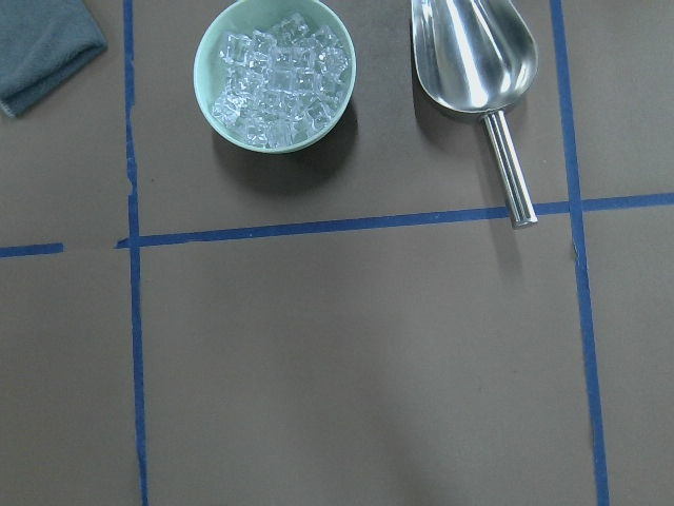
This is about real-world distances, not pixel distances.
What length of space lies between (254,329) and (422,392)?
0.524 feet

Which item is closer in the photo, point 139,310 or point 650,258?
point 650,258

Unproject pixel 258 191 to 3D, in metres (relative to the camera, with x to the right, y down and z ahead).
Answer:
(-0.074, -0.056, 0.450)

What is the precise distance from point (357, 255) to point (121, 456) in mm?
286

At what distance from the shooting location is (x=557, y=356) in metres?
0.415

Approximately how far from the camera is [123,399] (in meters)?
0.452

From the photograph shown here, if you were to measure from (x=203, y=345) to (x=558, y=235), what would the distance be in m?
0.330

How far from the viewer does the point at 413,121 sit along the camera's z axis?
44.0 centimetres

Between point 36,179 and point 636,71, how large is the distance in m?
0.563

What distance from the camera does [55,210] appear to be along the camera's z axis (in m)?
0.470

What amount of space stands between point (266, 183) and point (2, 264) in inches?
10.71

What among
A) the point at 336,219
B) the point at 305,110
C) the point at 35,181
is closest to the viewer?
the point at 305,110

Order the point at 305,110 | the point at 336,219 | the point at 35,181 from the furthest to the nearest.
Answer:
the point at 35,181 > the point at 336,219 > the point at 305,110

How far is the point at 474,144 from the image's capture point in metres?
0.433

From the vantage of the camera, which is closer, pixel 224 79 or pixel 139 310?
pixel 224 79

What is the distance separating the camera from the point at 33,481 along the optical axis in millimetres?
456

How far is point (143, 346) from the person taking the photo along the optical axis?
45.3 cm

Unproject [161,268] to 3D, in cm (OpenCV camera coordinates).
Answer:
(-16.5, 1.6, 45.6)

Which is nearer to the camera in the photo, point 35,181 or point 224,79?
point 224,79

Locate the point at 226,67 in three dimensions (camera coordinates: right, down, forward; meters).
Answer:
(-0.096, -0.158, 0.419)

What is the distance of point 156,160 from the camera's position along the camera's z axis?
0.462 m

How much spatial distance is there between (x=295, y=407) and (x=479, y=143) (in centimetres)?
28.6

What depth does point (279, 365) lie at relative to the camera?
439mm
